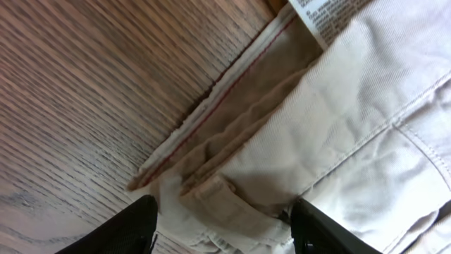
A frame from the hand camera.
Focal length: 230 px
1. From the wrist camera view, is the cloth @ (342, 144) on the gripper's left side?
No.
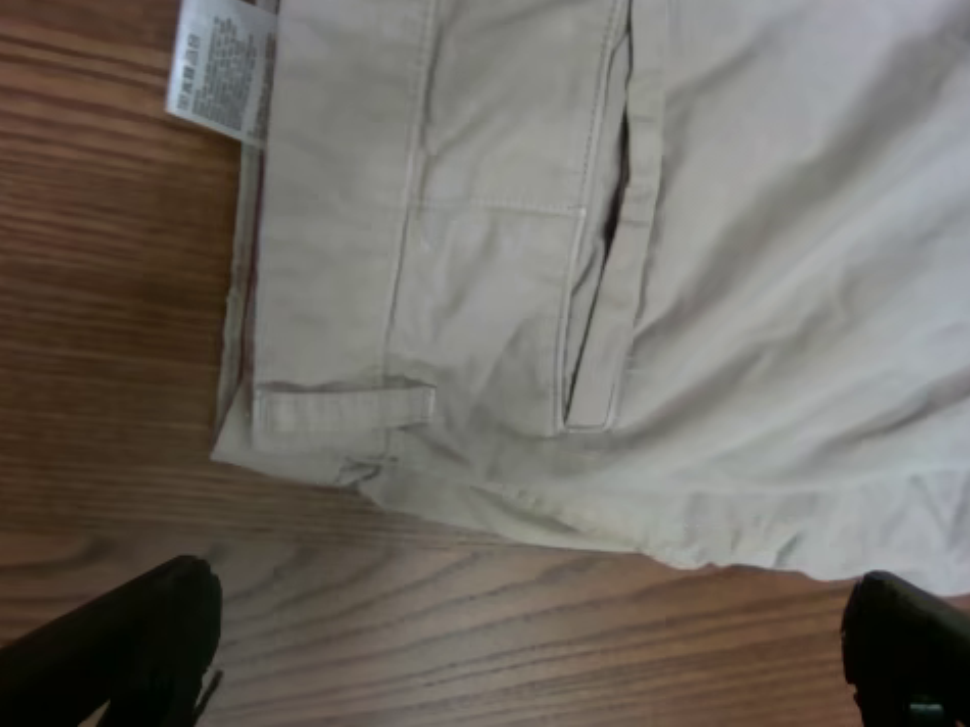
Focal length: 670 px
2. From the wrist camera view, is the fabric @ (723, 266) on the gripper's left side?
No.
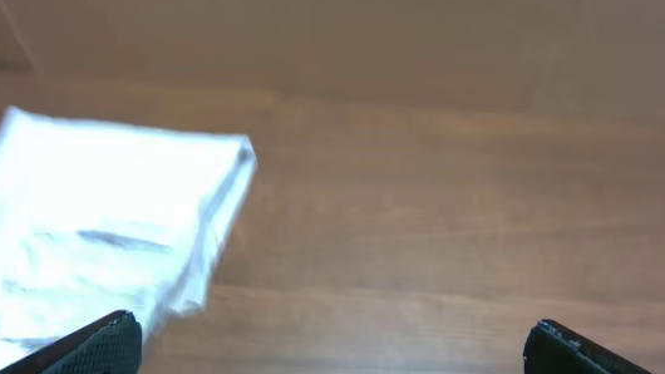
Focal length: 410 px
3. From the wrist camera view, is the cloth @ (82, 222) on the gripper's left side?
Yes.
